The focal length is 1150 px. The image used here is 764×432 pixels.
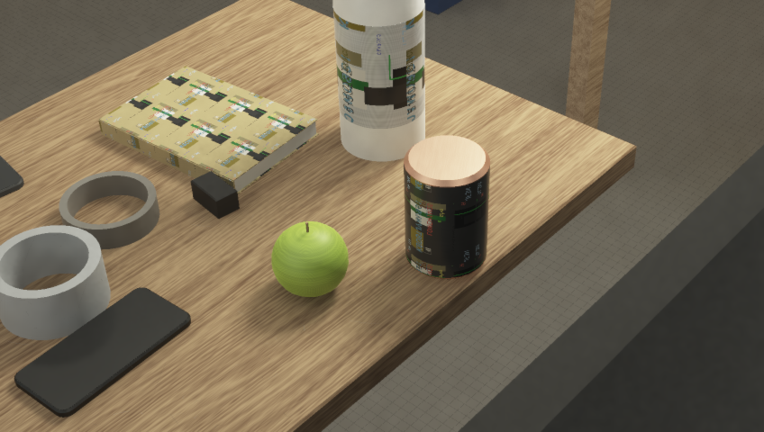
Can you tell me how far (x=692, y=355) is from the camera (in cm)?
45.8

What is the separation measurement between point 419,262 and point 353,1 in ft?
0.822

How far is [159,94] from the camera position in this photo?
4.076 feet

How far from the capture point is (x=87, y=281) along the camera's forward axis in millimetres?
967

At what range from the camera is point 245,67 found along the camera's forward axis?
1319 mm

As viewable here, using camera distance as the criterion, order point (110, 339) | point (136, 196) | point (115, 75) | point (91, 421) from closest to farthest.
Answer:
1. point (91, 421)
2. point (110, 339)
3. point (136, 196)
4. point (115, 75)

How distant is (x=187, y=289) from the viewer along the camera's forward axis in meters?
1.022

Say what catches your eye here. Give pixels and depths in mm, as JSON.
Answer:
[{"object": "block", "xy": [214, 194], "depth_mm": 1091}]

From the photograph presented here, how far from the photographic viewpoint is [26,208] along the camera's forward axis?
1.121 m

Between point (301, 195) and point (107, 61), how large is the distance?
2.130 meters

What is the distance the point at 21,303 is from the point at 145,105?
0.336 m

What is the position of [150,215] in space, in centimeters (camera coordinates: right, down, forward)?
(-21.7, 0.0, 108.1)

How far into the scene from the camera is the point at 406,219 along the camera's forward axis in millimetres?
1009

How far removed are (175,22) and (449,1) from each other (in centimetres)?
78.2

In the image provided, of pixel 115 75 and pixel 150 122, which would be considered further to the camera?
pixel 115 75

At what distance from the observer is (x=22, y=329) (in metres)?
0.972

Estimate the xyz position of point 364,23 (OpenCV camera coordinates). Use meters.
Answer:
(-0.016, -0.179, 1.071)

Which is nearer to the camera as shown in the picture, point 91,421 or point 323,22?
point 91,421
